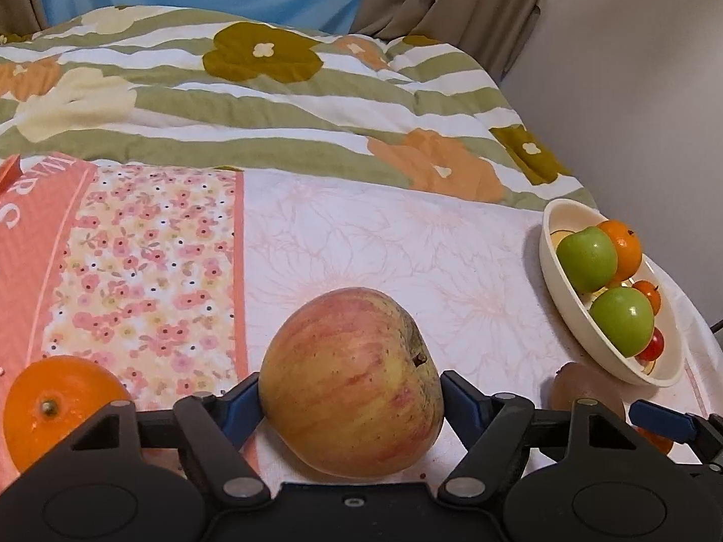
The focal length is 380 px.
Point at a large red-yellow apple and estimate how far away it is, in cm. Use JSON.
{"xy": [351, 393], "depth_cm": 10.8}
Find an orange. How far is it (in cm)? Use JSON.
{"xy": [625, 241], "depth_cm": 28.3}
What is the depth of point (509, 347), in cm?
22.7
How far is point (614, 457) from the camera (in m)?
0.06
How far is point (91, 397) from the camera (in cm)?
10.3
